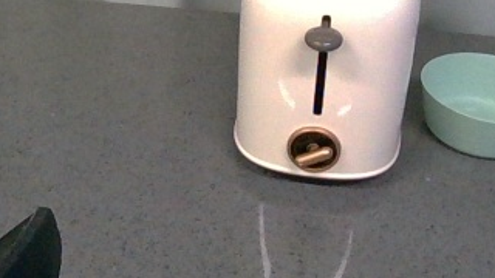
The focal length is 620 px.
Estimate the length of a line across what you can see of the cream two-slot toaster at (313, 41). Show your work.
Physical span ≈ 12.2 cm
Opposite edges: (240, 34), (413, 52)
Span in pixels = √((413 - 240)² + (52 - 34)²) = 174 px
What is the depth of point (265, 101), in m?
0.447
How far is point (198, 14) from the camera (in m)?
0.771
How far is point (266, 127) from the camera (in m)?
0.456
